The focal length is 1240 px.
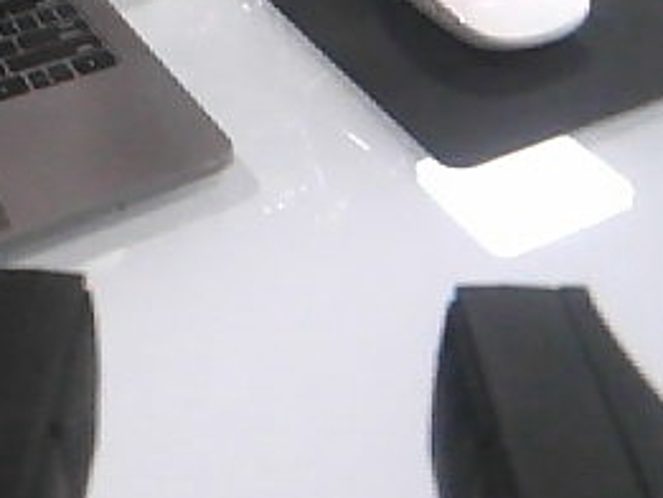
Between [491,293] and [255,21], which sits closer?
[491,293]

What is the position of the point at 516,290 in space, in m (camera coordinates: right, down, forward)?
(0.017, 0.004, 0.116)

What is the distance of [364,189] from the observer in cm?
44.0

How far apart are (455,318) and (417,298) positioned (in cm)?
28.1

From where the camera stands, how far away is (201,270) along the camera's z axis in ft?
1.357

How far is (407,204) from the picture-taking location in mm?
431

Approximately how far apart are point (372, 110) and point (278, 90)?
4.3cm

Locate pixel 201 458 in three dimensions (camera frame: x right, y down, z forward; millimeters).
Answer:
(-36, 56, 351)

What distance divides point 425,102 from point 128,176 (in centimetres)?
11.7

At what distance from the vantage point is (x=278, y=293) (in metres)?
0.401

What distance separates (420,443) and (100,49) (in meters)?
0.255

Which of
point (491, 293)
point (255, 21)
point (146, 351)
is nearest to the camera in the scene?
point (491, 293)

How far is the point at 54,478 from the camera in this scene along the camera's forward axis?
9.8 centimetres

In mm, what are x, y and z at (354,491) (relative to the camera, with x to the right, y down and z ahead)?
(6, 62, 337)

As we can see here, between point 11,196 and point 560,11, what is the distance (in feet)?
0.732

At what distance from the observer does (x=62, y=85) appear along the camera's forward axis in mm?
502

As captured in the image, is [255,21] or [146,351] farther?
[255,21]

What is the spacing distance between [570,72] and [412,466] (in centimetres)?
20.1

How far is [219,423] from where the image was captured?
360mm

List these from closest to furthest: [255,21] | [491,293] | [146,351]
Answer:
[491,293], [146,351], [255,21]

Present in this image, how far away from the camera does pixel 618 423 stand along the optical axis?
0.097 metres

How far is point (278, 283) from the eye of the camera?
1.331 feet
